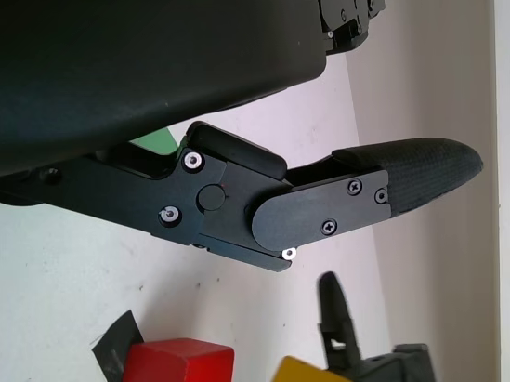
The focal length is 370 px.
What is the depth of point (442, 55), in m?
0.55
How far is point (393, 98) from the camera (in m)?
0.60
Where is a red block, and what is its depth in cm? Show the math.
Location: (180, 359)
Opposite edges: (126, 360), (233, 360)
Apparent size = 233 - 126 = 107 px
True size ≈ 6.1 cm
Distance from the camera = focal length × true size / apparent size = 370 × 6.1 / 107 = 21.1 cm
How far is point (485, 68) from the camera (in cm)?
53.3
